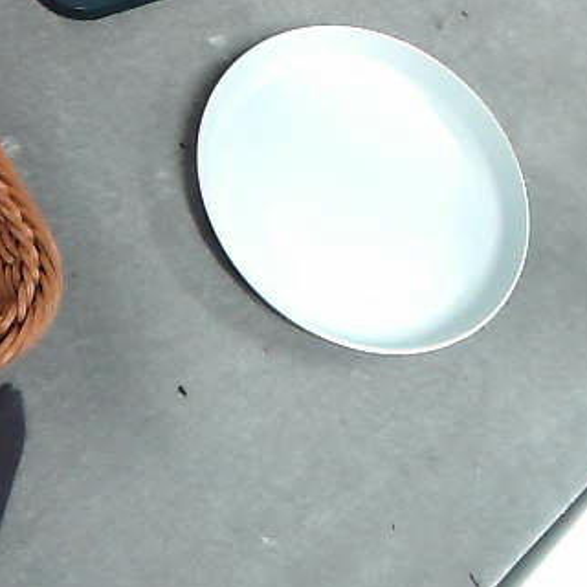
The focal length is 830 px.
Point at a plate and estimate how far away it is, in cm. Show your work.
Position in the image: (364, 184)
Endpoints: (236, 62), (490, 317)
Size in the image = sqrt((490 - 236)^2 + (317 - 62)^2) = 360 px
True size: about 18.8 cm
Depth = focal length * true size / size in the image = 830 * 18.8 / 360 = 43.3 cm
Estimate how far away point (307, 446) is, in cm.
38.1
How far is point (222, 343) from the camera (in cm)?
38.6
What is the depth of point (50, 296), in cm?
30.6
